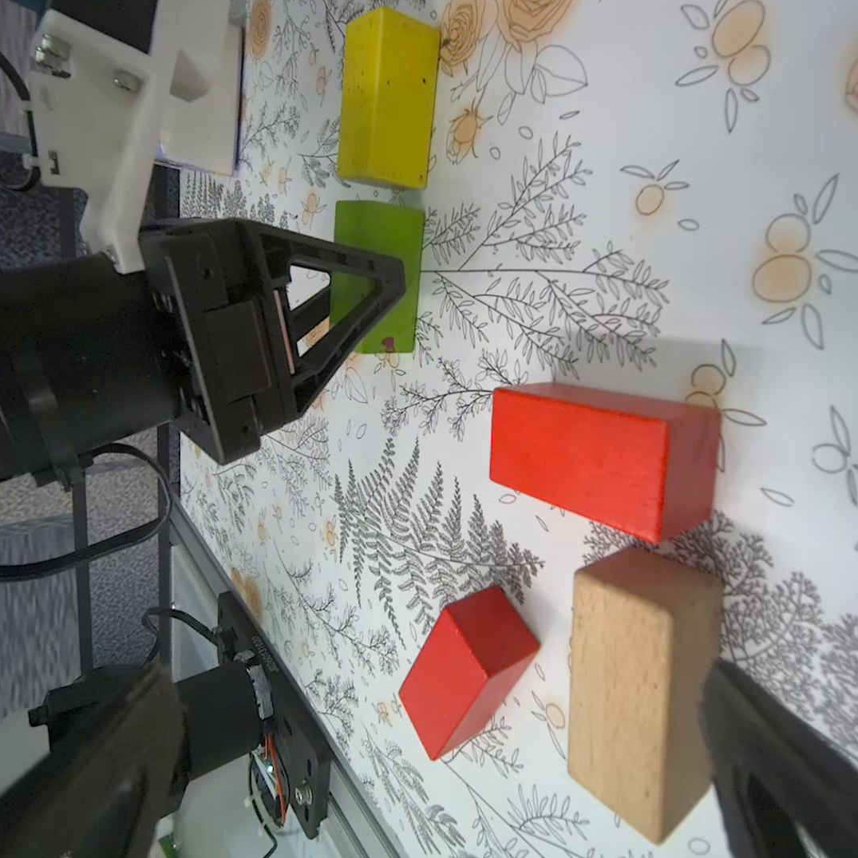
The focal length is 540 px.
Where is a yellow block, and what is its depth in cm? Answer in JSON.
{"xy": [389, 45], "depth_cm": 21.3}
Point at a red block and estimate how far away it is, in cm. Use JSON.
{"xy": [613, 456], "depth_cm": 13.9}
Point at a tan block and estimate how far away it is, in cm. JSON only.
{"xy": [645, 603], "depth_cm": 13.5}
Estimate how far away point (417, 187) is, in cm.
23.5
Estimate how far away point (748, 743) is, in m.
0.081
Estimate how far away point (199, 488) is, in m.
0.543
